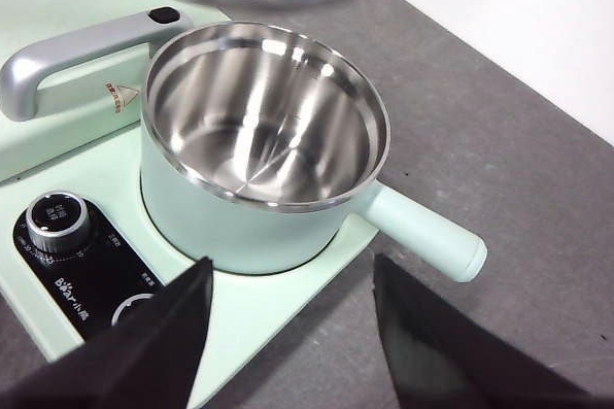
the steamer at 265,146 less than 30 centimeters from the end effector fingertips Yes
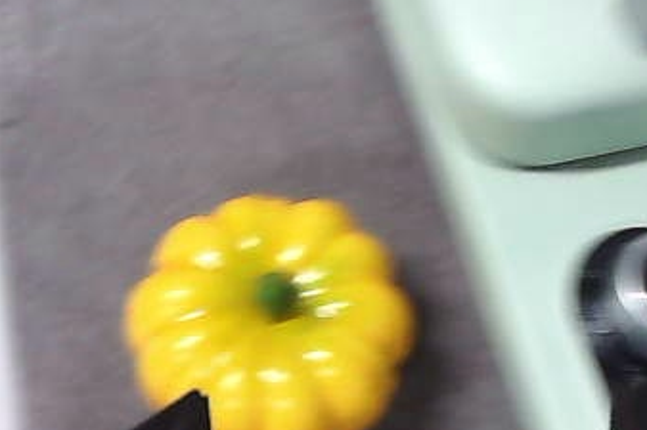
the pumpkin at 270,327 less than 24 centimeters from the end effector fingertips Yes
